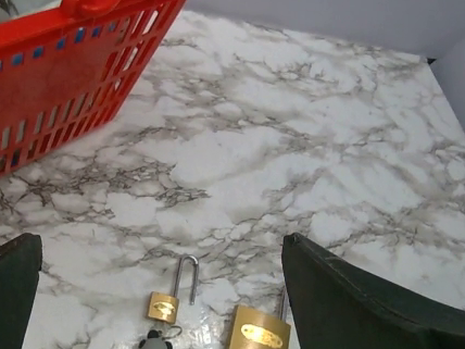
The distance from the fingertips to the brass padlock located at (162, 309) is 29.0 centimeters.
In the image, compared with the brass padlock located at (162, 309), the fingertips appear higher.
